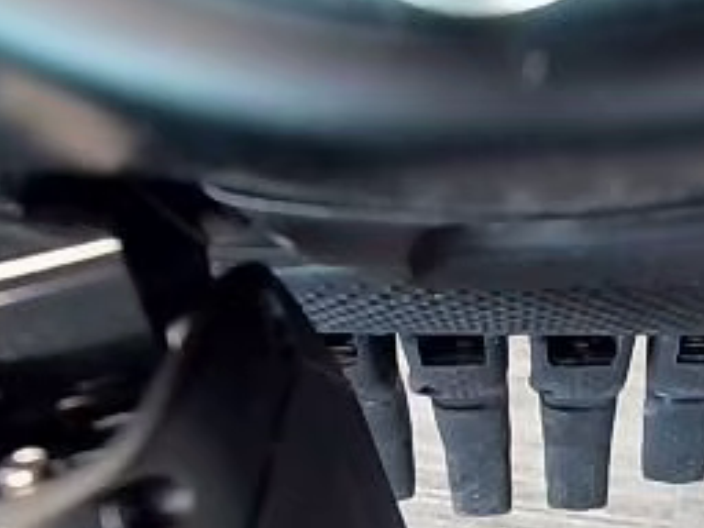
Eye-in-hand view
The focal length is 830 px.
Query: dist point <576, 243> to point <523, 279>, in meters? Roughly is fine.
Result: Around 0.01 meters, point to point.
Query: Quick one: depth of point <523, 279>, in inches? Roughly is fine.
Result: Maybe 3 inches.
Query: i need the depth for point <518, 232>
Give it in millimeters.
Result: Its depth is about 68 millimeters.
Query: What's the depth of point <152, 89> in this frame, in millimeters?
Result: Looks like 58 millimeters.
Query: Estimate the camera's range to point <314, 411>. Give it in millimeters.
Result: About 67 millimeters from the camera.
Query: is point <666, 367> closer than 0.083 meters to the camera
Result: No.
